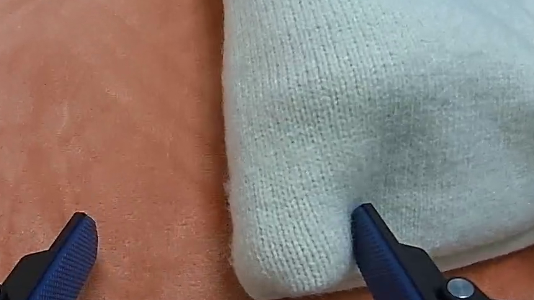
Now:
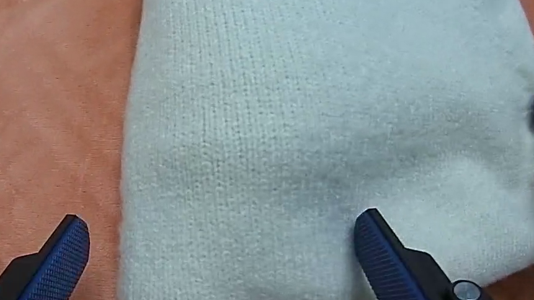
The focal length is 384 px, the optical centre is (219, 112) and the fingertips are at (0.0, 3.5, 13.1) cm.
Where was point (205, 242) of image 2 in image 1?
[336, 174]
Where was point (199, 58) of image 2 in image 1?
[300, 8]
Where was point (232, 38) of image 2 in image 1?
out of view
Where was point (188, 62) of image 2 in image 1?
[290, 13]
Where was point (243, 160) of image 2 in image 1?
[359, 90]
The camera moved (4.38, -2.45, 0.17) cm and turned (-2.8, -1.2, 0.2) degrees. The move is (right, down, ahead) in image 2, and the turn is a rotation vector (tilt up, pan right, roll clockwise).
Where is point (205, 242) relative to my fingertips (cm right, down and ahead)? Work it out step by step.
Same point in image 1: (336, 174)
Lens distortion: small
With the camera's turn undone = (336, 174) rotated by (2.8, 1.2, -0.2) degrees = (344, 155)
Shift in x = 344 - 205 = 139 px
Pixels from centre = 344 - 219 = 125 px
Depth = (focal length * move right - pixels from centre * move ahead) / shift = (384 * 4.38 - 125 * 0.17) / 139 = (1681.92 - 21.25) / 139 = 1660.67 / 139 = 11.9 cm
Right of the camera: about -0.5 cm
Down from the camera: about 4.2 cm
Offset = (right, down, depth) - fingertips = (-0.5, 4.2, 11.9) - (0.0, 3.5, 13.1) = (-0.5, 0.7, -1.2) cm
Between the fingers? yes
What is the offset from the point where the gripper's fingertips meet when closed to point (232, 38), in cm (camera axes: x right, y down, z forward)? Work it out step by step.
Same point in image 1: out of view, so can't triangulate
Depth by eye: about 14.0 cm
Right of the camera = (x - centre x) * depth / focal length = (232 - 219) * 14.0 / 384 = 0.5 cm
Down from the camera = (y - centre y) * depth / focal length = (38 - 112) * 14.0 / 384 = -2.7 cm
Offset = (right, down, depth) - fingertips = (0.5, -2.7, 14.0) - (0.0, 3.5, 13.1) = (0.5, -6.2, 0.9) cm
Between the fingers? no
